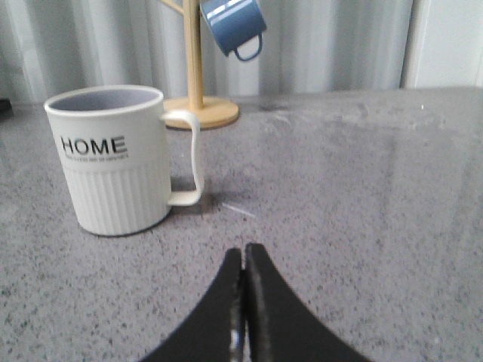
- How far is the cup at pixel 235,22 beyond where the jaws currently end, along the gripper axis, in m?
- 0.399 m
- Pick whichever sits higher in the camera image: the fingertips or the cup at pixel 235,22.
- the cup at pixel 235,22
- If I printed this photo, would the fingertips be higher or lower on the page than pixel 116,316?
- higher
